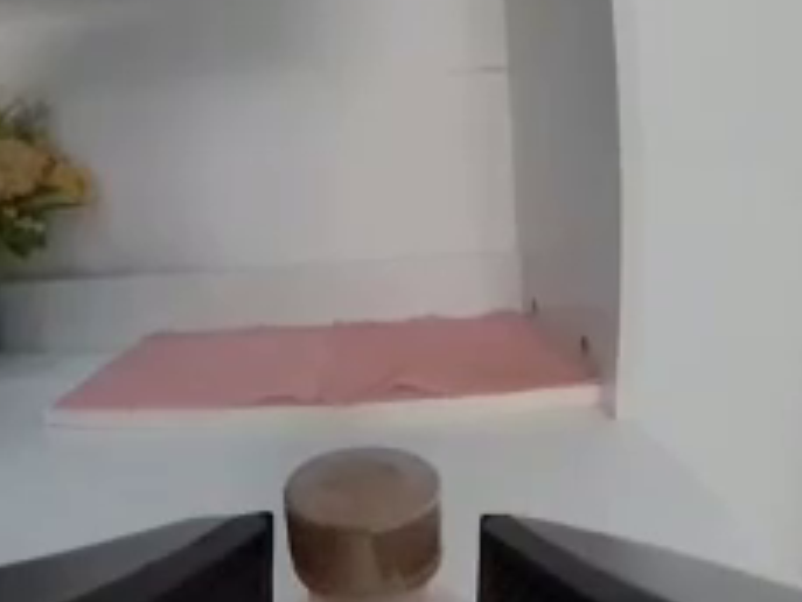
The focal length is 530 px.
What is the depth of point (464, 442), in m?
0.31
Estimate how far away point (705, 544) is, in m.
0.20
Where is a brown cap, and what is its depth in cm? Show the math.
Position in the image: (358, 505)
Edge pixels: (288, 523), (439, 523)
Apparent span = 439 - 288 = 151 px
Actual span: about 2.8 cm
Distance from the camera = focal length * actual span / apparent span = 530 * 2.8 / 151 = 9.8 cm
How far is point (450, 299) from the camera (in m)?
0.53
